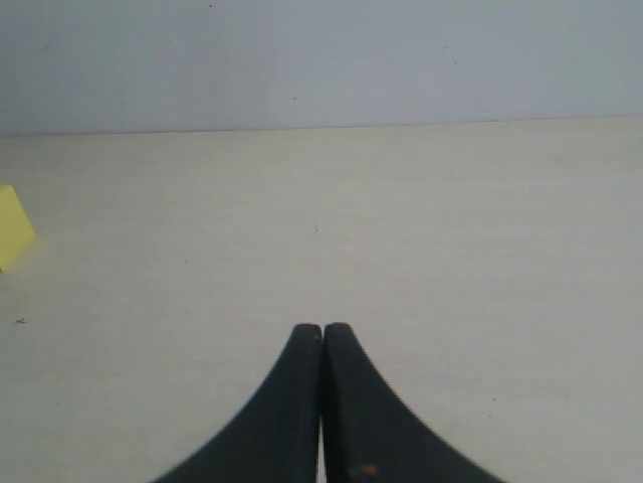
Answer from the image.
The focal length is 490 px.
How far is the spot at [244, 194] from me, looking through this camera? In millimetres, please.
521 mm.
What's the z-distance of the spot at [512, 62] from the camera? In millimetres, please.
586 mm.
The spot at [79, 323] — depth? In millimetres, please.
377 mm.
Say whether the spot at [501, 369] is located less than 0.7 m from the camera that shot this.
Yes.
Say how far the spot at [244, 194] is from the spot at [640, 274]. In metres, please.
0.358 m.
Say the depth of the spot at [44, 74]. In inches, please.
25.8 in.
